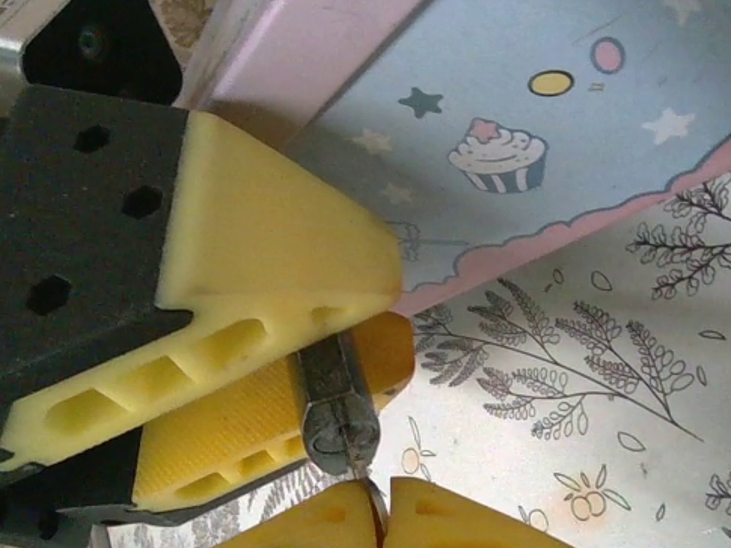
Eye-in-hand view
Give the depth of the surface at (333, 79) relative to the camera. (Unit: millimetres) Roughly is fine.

91 mm.

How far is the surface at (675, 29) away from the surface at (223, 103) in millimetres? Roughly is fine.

Just about 68 mm.

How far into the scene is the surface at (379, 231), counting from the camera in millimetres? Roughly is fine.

It's 99 mm away.

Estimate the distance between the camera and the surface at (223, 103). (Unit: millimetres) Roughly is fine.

The depth is 97 mm.

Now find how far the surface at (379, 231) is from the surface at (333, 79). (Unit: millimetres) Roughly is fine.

Just about 25 mm.

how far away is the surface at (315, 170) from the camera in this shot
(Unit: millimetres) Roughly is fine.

About 109 mm from the camera.

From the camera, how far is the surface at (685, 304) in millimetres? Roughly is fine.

Estimated at 118 mm.

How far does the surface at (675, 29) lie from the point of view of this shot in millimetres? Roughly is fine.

Its depth is about 81 mm.

